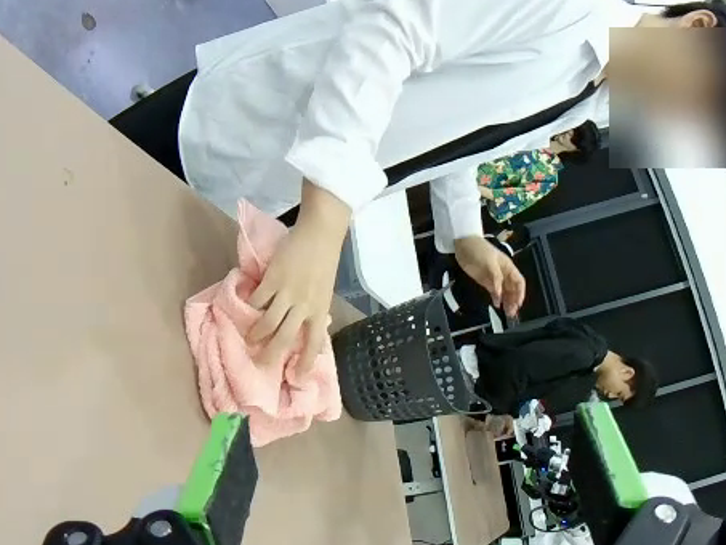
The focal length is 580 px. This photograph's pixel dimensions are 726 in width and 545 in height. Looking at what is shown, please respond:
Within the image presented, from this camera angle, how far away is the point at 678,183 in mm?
4310

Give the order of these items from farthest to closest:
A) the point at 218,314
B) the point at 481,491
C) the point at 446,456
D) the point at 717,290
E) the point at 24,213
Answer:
the point at 717,290 > the point at 481,491 > the point at 446,456 > the point at 218,314 > the point at 24,213

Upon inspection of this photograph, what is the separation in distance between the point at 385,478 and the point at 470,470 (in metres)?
1.279

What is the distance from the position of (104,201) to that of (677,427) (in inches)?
182.07

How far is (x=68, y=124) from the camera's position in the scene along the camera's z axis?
1.834 ft

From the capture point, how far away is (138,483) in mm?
530

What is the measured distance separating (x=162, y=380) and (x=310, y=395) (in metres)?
0.235

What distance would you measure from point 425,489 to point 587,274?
3202mm

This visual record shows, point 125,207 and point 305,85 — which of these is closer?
point 125,207

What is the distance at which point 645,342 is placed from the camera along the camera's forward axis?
14.344 feet

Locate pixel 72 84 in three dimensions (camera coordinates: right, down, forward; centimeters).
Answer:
(-101.2, -63.7, 176.7)

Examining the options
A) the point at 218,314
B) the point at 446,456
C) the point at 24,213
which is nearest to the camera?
the point at 24,213

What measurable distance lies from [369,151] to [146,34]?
80.75 inches

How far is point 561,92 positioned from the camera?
2.522 ft

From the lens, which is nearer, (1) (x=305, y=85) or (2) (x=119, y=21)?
(1) (x=305, y=85)

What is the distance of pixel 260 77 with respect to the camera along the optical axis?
2.630 feet

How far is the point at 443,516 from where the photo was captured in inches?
83.58

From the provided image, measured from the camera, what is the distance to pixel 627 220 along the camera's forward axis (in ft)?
15.325

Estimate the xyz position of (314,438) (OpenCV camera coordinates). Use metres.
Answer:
(-0.080, 0.268, 0.915)

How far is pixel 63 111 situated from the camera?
55.2 centimetres

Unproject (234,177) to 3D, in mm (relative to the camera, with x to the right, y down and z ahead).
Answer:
(-196, -143, 860)

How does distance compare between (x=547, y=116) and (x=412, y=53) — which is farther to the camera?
(x=547, y=116)

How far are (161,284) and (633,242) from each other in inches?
185.06
